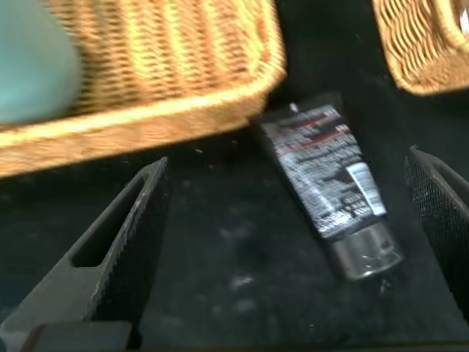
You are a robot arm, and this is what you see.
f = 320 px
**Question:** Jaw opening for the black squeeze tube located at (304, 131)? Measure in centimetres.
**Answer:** About 5.2 cm.

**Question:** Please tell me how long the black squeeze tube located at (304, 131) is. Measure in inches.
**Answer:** About 5.1 in.

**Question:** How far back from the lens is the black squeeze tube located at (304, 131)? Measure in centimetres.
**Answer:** About 22.7 cm.

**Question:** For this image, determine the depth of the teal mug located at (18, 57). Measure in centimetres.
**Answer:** About 14.4 cm.

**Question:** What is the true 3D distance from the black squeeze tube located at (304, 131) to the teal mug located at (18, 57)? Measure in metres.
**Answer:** About 0.167 m.

